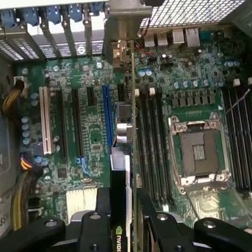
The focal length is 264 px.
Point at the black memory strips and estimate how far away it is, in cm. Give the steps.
Position in the image: (150, 138)
Edges: (148, 90), (158, 203)
Apparent size = sqrt((158 - 148)^2 + (203 - 90)^2) = 113 px
Physical size: about 14.5 cm
Depth = focal length * physical size / apparent size = 264 * 14.5 / 113 = 33.9 cm
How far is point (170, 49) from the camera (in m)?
0.364
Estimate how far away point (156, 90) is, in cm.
35.2
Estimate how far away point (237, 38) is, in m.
0.371
